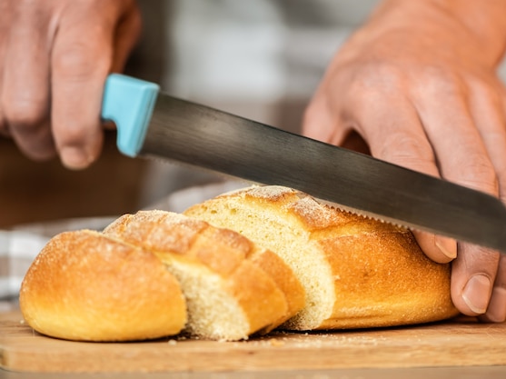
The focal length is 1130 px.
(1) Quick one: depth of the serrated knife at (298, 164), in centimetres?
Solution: Its depth is about 54.5 centimetres.
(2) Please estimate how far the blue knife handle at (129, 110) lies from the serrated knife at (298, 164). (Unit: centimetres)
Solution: Around 8.5 centimetres, point to point.
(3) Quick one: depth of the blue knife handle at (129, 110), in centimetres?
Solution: Somewhere near 54.3 centimetres.
